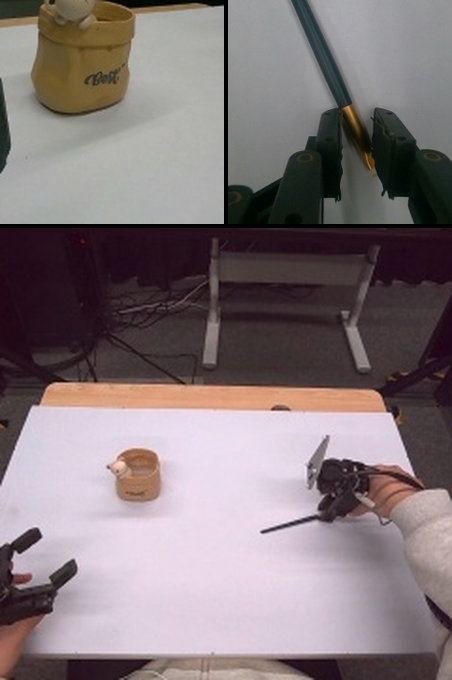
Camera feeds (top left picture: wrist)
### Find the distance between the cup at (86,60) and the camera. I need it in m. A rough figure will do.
0.25 meters

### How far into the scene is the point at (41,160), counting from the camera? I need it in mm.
222 millimeters

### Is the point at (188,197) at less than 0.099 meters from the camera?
no

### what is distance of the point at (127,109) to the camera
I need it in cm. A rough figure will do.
29 centimeters

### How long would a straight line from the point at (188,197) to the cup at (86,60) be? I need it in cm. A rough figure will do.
12 centimeters

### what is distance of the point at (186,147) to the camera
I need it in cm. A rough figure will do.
25 centimeters

